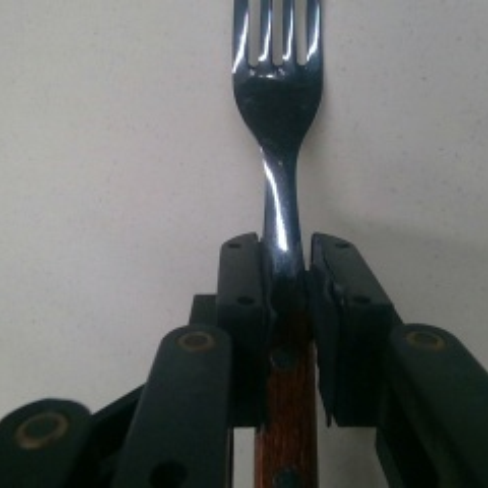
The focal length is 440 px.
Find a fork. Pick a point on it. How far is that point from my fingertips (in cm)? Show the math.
Where the fingertips would meet: at (281, 277), depth ≈ 11.2 cm
Fork: at (275, 86), depth ≈ 9.8 cm
Forward = object depth - fingertip depth = 9.8 - 11.2 = -1.4 cm
Right of the fingertips ≈ -0.3 cm
Down from the fingertips ≈ -4.4 cm
Total distance = sqrt(forward^2 + right^2 + down^2) = sqrt((-1.4)^2 + (-0.3)^2 + (-4.4)^2) = 4.6 cm
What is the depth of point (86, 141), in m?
0.15
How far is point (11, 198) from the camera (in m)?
0.16
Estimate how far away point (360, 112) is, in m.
0.12
